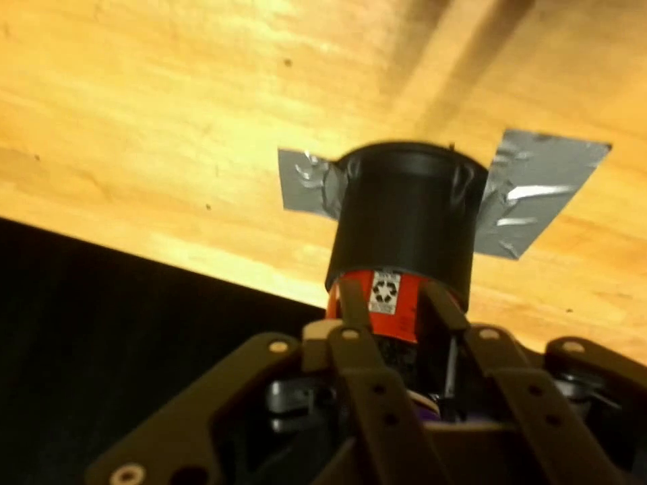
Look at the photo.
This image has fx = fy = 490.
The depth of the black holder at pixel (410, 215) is 255 mm.
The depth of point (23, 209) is 457 mm.
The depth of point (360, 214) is 265 mm.
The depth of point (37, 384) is 628 mm.
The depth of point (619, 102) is 212 mm.
